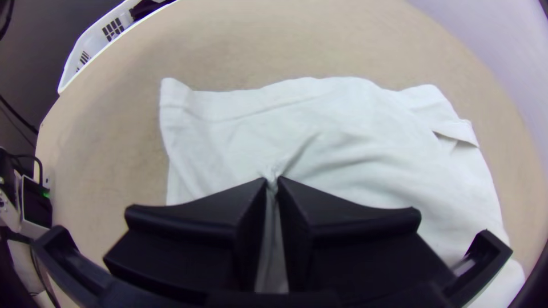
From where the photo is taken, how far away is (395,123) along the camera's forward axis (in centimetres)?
11.8

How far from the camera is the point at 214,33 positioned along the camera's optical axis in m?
0.205

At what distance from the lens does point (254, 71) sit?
0.548 ft

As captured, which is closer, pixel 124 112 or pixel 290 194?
pixel 290 194

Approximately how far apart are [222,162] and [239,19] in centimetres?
18.6

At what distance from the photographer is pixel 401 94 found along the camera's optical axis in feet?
0.458

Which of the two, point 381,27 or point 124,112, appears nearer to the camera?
point 124,112

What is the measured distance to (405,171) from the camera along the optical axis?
10.3 cm

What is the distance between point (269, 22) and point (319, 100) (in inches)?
5.17

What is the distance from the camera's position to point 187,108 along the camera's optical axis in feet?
0.452

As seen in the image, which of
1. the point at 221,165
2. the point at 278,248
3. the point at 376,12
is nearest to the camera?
the point at 278,248

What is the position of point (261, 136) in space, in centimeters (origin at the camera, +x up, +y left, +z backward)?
(-0.3, 0.8, -12.9)

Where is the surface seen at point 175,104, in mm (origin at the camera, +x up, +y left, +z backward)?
(20, 76, -136)

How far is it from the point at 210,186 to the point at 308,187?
65 mm

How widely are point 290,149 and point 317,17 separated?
17.7cm

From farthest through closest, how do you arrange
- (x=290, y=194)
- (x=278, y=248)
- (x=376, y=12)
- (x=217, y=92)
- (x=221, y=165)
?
(x=376, y=12)
(x=217, y=92)
(x=221, y=165)
(x=278, y=248)
(x=290, y=194)

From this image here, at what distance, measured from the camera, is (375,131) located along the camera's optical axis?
11.8 centimetres

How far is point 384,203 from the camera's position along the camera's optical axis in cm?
10.2

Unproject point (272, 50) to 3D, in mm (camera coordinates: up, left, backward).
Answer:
(78, 2, -179)

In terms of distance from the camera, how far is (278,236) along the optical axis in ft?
0.329

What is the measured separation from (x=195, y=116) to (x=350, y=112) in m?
0.111

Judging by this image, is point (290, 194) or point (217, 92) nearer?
point (290, 194)

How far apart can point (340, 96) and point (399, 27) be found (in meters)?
0.178
